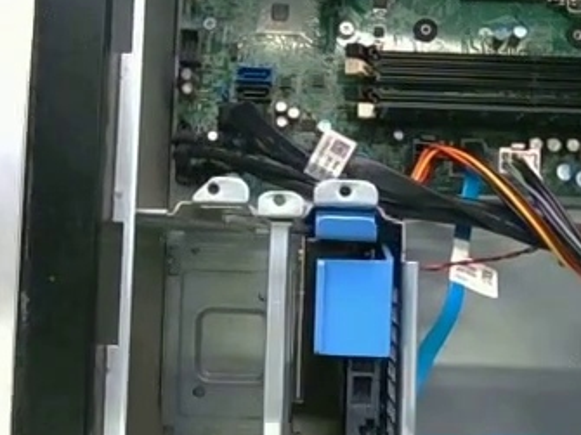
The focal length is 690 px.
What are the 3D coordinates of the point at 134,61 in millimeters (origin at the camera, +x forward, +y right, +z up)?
(182, -41, 41)

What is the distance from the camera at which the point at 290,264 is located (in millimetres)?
194

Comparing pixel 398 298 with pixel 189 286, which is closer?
pixel 398 298

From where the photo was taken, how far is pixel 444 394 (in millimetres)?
342

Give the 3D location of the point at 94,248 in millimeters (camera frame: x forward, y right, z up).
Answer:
(174, -49, -8)

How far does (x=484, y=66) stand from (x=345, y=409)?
0.652ft

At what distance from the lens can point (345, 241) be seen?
0.191m

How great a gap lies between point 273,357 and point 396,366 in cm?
3.6

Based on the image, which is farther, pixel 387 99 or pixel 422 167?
pixel 387 99

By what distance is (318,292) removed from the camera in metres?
0.186

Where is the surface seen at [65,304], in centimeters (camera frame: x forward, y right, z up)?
(17.3, -5.6, -2.2)

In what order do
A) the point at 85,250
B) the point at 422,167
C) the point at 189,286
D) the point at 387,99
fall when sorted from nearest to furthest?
the point at 85,250
the point at 422,167
the point at 387,99
the point at 189,286

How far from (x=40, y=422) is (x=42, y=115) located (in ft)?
0.251

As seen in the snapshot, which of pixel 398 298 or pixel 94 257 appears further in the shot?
pixel 398 298

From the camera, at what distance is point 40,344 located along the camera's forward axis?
0.173 meters

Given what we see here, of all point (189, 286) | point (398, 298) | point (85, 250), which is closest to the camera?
point (85, 250)

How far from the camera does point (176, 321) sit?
343 millimetres

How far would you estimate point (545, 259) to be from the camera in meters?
0.344

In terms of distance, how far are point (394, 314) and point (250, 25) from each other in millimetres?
193

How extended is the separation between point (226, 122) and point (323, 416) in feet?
0.493

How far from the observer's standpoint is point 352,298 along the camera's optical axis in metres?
0.187

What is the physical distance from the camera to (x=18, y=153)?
0.354m

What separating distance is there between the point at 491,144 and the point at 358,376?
170 mm
